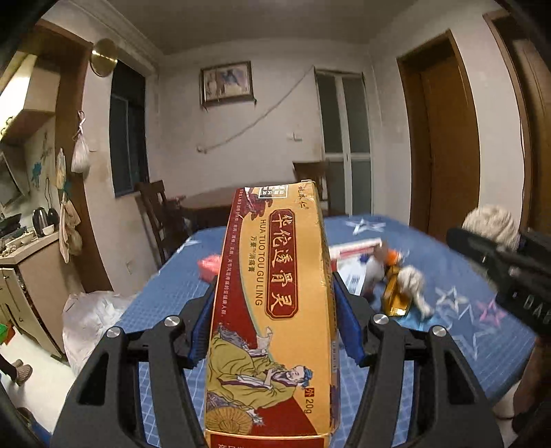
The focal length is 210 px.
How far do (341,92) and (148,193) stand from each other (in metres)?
2.567

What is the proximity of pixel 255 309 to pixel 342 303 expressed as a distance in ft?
0.114

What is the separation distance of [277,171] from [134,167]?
1617mm

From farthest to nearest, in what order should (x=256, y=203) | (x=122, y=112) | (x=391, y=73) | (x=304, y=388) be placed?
(x=391, y=73), (x=122, y=112), (x=256, y=203), (x=304, y=388)

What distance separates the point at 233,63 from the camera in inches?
76.42

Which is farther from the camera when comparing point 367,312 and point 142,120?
point 142,120

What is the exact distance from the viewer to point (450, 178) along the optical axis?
1612 mm

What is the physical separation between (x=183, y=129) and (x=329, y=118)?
5.904 ft

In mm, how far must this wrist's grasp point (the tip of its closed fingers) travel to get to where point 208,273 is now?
310

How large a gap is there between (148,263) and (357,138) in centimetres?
284.0

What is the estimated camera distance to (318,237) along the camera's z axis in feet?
0.298

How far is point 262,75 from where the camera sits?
6.730 feet

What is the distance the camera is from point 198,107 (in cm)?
209.4

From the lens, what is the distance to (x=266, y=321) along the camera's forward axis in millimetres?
70

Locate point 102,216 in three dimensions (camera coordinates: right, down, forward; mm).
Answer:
(-1246, -90, 1123)

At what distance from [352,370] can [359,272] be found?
12.4cm

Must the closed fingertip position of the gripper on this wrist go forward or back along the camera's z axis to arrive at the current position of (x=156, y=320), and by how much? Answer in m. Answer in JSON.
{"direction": "forward", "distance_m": 0.163}

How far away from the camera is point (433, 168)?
1856mm

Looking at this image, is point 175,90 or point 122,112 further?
point 175,90

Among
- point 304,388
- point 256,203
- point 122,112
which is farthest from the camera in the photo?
point 122,112

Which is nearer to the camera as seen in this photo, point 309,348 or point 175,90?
point 309,348

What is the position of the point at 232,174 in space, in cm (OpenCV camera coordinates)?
(-51.9, -64.2, 237.8)

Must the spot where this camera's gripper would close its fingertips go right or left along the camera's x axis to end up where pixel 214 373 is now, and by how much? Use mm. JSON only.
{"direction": "left", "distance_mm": 22}

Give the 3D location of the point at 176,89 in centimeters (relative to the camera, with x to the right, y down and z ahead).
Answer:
(-124.7, -172.7, 197.3)

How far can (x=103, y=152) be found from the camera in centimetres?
110.2

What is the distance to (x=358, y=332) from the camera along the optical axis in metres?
0.062

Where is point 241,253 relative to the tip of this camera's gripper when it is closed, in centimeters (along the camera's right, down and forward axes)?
(-1.5, -2.5, -4.3)
